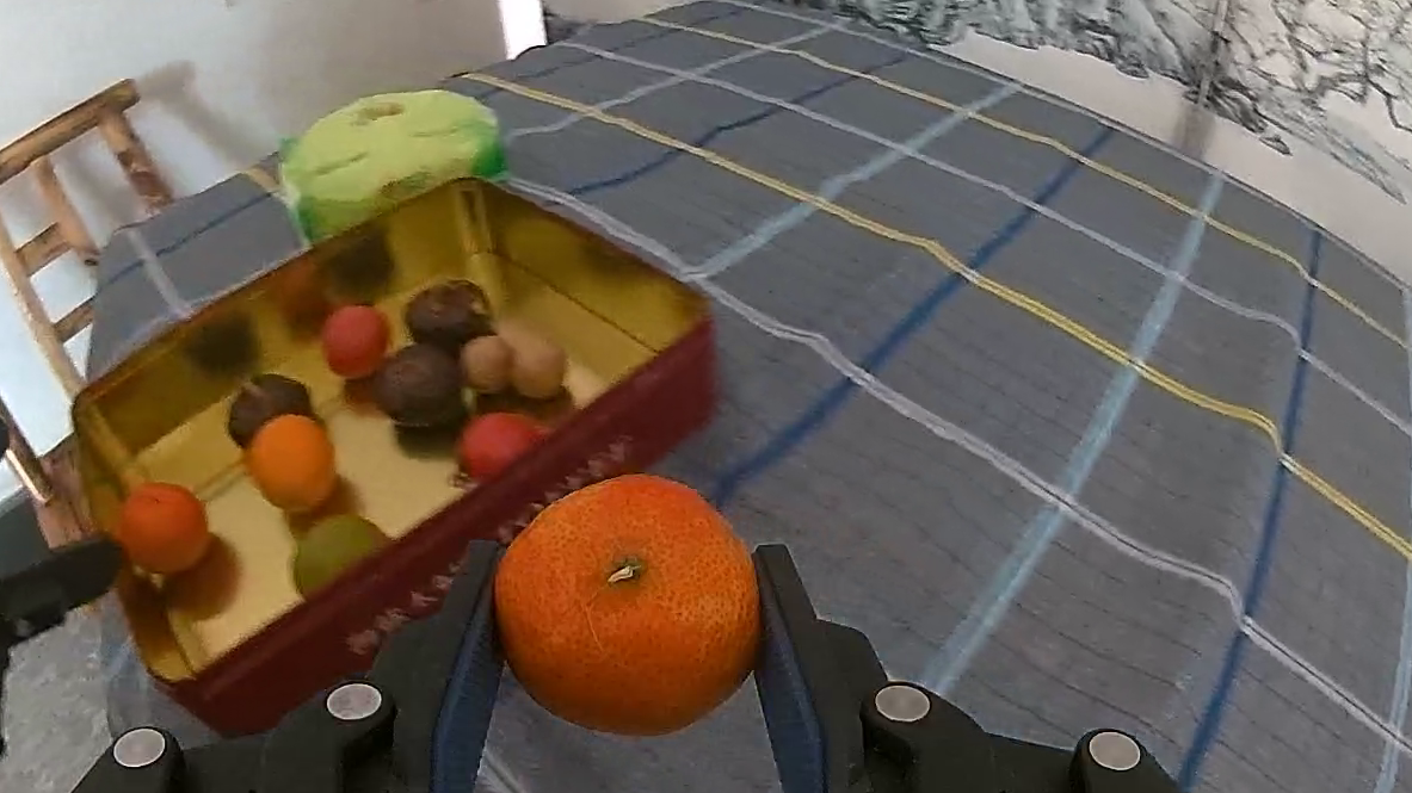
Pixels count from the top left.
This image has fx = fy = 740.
closest between the round orange at 623,594 and the tray: The round orange.
the round orange at 623,594 width, estimated: 3.7 centimeters.
